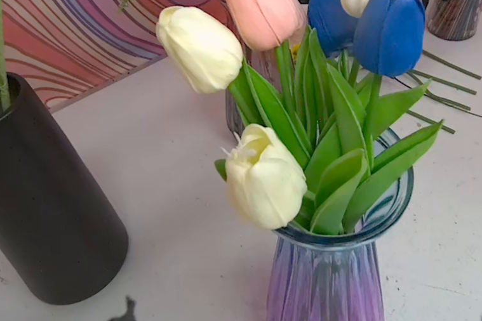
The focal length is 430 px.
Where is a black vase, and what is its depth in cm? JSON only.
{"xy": [15, 167], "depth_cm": 31.6}
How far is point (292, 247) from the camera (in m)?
0.276
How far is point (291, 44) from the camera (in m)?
0.274
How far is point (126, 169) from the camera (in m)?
0.538
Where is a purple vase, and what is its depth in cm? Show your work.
Pixel: (324, 294)
Edge pixels: (273, 260), (380, 282)
Size in the image = √((380 - 273)² + (282 - 260)²) = 109 px
Physical size ≈ 7.8 cm
Depth = focal length × physical size / size in the image = 430 × 7.8 / 109 = 30.8 cm
